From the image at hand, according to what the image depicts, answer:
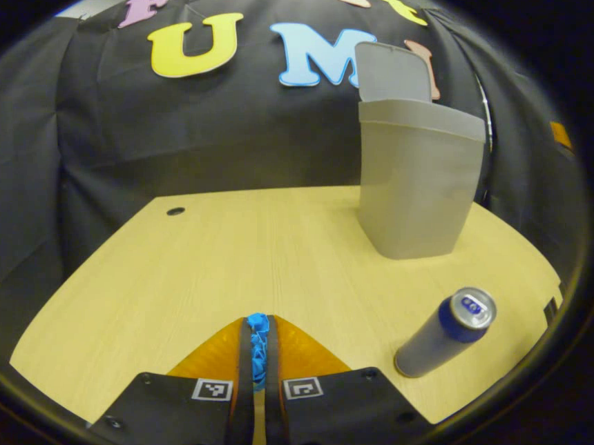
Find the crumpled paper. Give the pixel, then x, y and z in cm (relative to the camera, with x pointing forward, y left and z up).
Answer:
[257,345], at (9.5, 1.7, -7.1)

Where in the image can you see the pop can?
(445,331)

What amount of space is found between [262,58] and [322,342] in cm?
82.4

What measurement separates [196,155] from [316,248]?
1.790 feet

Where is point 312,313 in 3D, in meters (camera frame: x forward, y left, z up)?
(0.266, -0.025, -0.134)

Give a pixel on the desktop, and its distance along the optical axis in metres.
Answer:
(242, 259), 0.373 metres

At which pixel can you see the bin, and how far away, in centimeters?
[414,183], 31.4 centimeters

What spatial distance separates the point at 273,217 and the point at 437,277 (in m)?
0.39

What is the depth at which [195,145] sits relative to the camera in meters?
0.64

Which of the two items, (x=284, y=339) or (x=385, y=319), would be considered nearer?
(x=284, y=339)

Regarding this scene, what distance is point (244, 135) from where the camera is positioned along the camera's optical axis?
648 mm

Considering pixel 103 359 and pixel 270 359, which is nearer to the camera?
pixel 270 359

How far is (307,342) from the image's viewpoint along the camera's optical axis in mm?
100

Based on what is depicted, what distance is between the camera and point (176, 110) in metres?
0.56

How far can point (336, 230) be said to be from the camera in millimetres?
471

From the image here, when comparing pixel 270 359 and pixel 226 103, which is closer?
pixel 270 359

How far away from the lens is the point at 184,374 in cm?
6.0

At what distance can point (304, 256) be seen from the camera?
0.38m

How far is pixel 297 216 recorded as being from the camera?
53.4 cm

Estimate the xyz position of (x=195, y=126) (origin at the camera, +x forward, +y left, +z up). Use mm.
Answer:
(605, 316, 363)

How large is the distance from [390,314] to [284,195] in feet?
1.67
